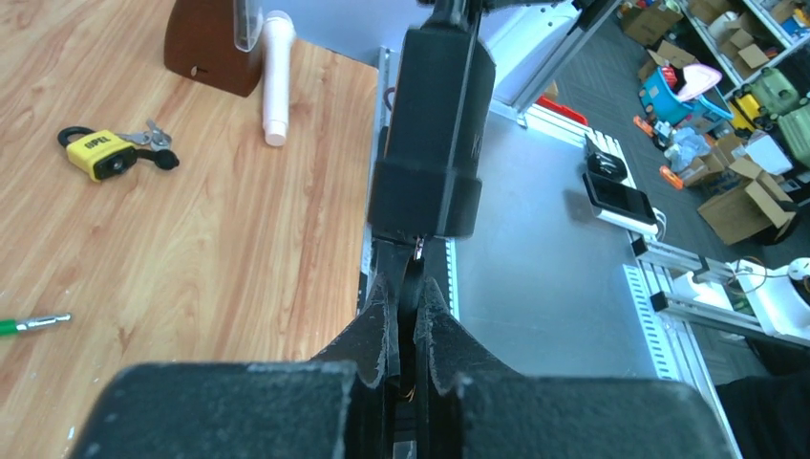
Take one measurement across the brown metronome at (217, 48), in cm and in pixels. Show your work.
Physical size ≈ 11.1 cm
Endpoints: (164, 48), (260, 48)
Size in the image = 260 - 164 = 96 px
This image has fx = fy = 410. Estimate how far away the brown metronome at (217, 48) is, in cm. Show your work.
Distance from the camera = focal length × physical size / size in the image = 410 × 11.1 / 96 = 47.4 cm
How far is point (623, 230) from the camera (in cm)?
76.7
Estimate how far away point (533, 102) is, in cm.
81.3
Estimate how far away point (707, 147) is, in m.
3.02
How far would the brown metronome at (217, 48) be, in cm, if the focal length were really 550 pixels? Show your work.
Distance from the camera = focal length × physical size / size in the image = 550 × 11.1 / 96 = 63.6 cm
